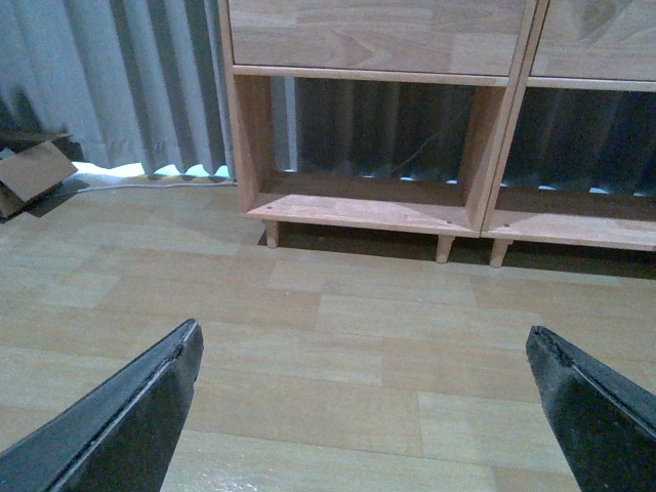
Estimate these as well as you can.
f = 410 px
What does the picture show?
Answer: A wooden shelf unit on short legs stands on a pale plank floor in front of blue-grey curtains, with two dark gripper fingers at the lower corners.
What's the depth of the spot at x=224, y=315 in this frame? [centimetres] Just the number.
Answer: 88.6
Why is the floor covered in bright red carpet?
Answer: The floor isn't red carpet; it has pale, wood-look planks.
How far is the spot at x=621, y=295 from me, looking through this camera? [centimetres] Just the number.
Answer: 96.1
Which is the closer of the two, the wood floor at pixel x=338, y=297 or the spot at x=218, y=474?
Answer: spot at x=218, y=474
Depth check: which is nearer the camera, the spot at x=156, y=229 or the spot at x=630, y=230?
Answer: spot at x=630, y=230
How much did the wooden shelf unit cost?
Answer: The photo can't show what the shelf unit cost.
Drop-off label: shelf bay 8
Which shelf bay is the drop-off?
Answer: Shelf bay 8
